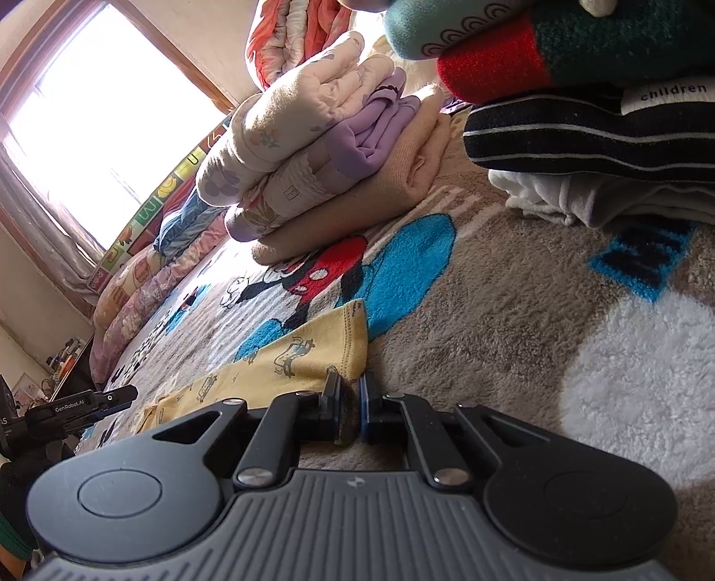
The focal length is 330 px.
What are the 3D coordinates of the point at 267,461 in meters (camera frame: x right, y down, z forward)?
(-0.017, 0.032, 0.060)

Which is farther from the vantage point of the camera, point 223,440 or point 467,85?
point 467,85

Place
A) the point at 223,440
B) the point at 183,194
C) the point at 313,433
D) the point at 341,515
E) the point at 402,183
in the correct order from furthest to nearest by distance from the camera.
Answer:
the point at 183,194, the point at 402,183, the point at 313,433, the point at 223,440, the point at 341,515

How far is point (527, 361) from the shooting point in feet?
0.335

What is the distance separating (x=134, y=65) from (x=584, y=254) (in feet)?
6.702

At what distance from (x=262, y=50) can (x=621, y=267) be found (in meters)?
0.823

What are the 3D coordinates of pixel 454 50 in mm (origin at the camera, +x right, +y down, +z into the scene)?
(40, -98, 98)

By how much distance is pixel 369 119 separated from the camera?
0.246 meters

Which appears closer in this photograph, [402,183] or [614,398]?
[614,398]

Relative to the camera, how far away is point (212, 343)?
0.349 metres

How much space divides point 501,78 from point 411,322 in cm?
11.2

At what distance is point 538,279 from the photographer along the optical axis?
12.0cm

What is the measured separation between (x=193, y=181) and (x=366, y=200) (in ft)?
4.826

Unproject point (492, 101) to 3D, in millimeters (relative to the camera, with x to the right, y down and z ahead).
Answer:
(57, -82, 110)

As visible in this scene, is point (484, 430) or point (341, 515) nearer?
point (341, 515)

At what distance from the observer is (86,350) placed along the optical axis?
1.535 metres

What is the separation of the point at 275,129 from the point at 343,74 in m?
0.085

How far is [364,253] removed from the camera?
244 millimetres

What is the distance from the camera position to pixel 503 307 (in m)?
0.123

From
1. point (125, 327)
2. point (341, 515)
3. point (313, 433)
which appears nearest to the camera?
point (341, 515)

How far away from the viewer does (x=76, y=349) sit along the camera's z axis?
59.95 inches

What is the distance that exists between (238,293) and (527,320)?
364 mm

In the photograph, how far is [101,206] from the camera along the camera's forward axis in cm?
139.7
